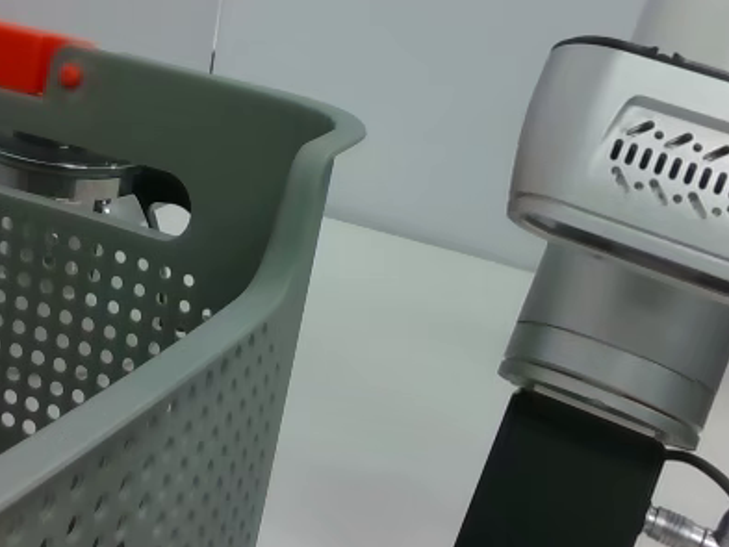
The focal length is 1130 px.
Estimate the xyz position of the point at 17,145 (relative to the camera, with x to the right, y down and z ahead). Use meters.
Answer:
(-0.172, -0.064, 0.553)

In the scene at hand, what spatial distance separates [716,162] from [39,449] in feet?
0.532

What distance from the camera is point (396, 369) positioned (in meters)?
0.663

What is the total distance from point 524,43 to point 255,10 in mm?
224

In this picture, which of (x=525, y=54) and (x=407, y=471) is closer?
(x=407, y=471)

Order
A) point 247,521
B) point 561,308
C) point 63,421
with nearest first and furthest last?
point 63,421 → point 561,308 → point 247,521

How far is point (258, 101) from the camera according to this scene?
14.99 inches

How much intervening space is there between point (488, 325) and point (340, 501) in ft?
0.900

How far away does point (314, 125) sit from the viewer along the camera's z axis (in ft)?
1.207

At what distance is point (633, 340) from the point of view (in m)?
0.301

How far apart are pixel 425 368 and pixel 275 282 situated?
1.247ft

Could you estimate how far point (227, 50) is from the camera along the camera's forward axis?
93.9cm

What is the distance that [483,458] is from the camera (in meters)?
0.577

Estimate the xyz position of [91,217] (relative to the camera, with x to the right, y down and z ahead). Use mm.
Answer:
(-102, -21, 418)

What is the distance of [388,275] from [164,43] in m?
0.246

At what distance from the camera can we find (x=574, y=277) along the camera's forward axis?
31.1 centimetres

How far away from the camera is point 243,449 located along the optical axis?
1.091 ft

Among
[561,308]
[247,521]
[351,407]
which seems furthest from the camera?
[351,407]

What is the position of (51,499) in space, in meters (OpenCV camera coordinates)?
(-0.061, 0.044, 0.218)

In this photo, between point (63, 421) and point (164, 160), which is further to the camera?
point (164, 160)

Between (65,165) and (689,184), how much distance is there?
35.7 centimetres

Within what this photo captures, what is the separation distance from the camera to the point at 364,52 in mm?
900

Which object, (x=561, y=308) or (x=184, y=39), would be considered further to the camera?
(x=184, y=39)
